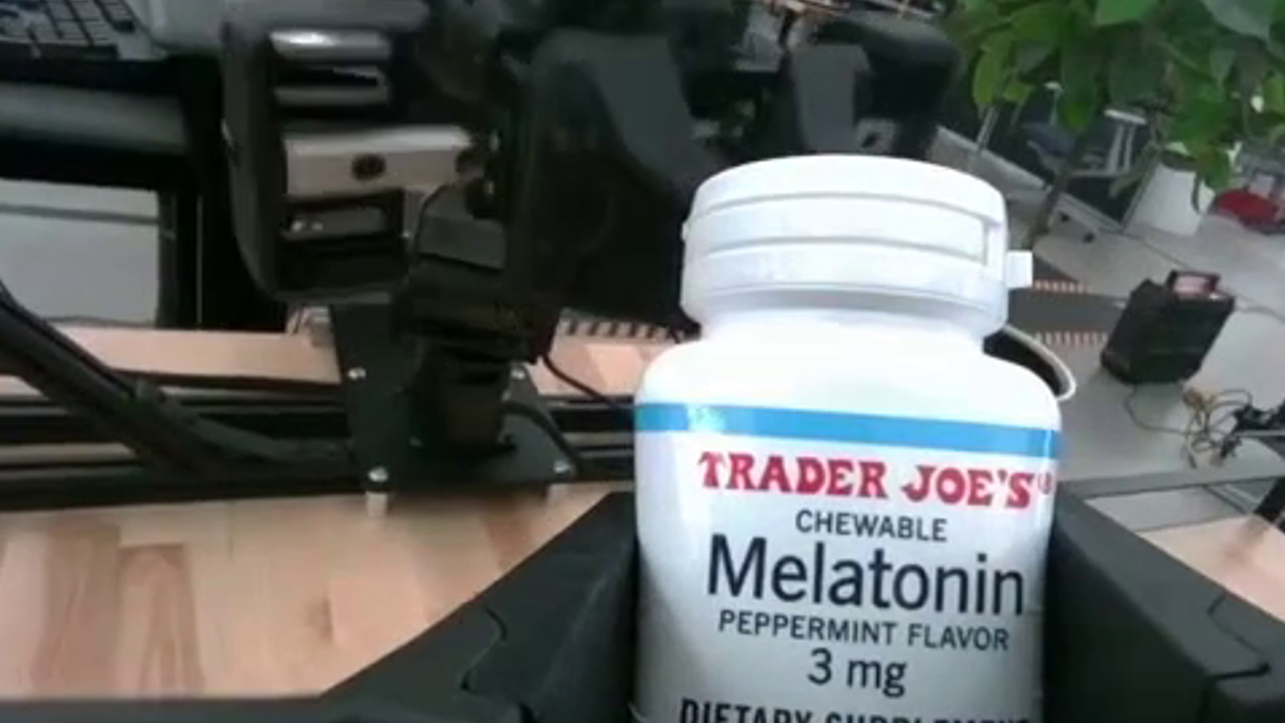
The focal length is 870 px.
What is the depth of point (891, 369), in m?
0.084
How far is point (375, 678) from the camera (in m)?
0.061
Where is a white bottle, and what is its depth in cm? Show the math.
Location: (850, 442)
Edge pixels: (639, 502), (1050, 519)
Size in pixels = √((1050 - 639)² + (519 - 502)²) = 411 px
Real size ≈ 4.2 cm
Depth = focal length · real size / size in pixels = 870 · 4.2 / 411 = 8.9 cm
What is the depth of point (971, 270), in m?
0.090
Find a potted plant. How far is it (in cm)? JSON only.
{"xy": [1159, 1], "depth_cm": 33.4}
